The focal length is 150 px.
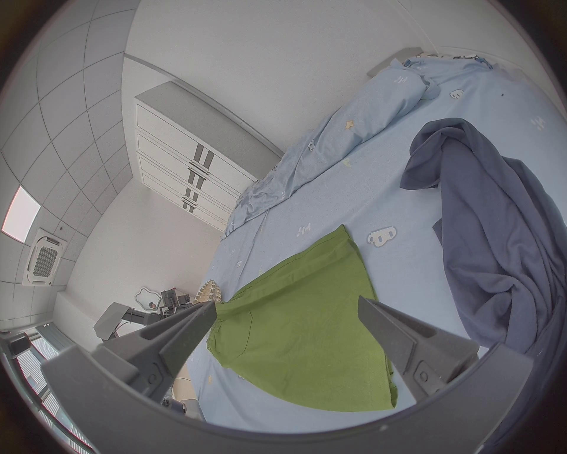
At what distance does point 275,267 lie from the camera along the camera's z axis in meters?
0.408

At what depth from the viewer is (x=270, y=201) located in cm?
74.3

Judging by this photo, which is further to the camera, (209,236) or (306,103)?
(209,236)

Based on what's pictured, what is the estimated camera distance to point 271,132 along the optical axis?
57.84 inches

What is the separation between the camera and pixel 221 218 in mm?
2244

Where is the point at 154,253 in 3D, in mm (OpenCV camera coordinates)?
(-2770, 560, 2697)

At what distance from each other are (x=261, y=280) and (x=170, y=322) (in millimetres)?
396

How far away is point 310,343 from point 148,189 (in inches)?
163.31

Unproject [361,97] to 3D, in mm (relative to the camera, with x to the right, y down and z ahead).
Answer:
(272, -447, 389)

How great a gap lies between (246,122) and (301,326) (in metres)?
1.793

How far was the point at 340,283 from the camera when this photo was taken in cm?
23.0

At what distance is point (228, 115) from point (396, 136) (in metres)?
1.681

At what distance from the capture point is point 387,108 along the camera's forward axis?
0.302 m

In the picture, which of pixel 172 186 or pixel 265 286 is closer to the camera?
pixel 265 286

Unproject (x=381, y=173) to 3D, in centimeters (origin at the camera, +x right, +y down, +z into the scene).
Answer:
(21.2, -11.6, 28.3)

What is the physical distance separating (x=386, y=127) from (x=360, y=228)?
32.7 centimetres

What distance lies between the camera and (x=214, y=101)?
1.244 m

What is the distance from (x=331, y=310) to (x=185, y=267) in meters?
3.643

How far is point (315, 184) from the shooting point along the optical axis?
50.4cm

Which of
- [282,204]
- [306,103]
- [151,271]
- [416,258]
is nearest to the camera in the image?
[416,258]

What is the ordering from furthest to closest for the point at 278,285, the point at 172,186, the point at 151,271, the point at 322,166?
the point at 151,271
the point at 172,186
the point at 322,166
the point at 278,285

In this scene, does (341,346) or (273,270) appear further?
(273,270)

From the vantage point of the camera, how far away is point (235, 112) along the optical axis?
4.360ft
